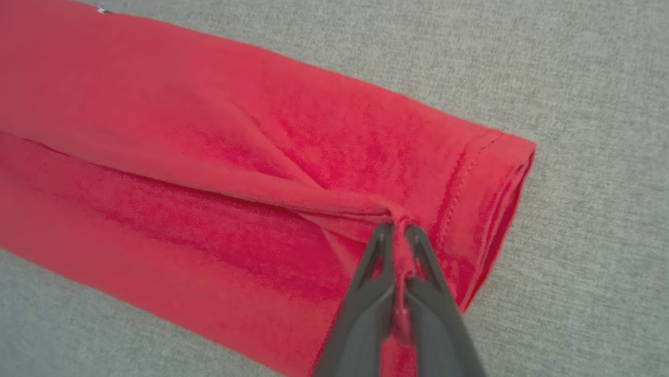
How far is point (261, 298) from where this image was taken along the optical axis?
148mm

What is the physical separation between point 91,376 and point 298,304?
0.12m

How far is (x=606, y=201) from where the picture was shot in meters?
0.12

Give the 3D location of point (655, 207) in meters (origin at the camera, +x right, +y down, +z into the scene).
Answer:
(0.118, 0.007, 0.115)

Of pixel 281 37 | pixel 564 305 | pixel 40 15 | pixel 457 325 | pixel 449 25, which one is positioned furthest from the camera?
pixel 40 15

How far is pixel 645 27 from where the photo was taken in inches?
5.27

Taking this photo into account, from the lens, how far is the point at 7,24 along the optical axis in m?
0.24

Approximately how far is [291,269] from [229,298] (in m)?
0.03

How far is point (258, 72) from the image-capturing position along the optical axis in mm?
164

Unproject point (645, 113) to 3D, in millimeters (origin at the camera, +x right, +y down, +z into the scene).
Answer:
(122, -30, 125)

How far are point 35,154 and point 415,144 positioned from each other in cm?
20.1

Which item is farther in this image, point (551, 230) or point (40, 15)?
point (40, 15)

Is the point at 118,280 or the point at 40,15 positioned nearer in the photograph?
the point at 118,280

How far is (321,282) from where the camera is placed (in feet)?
0.46

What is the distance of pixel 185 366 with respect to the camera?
164 mm

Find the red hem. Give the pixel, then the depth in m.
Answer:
(483,188), 0.109 m

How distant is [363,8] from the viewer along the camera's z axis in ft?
0.58

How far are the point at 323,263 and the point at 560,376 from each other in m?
0.10
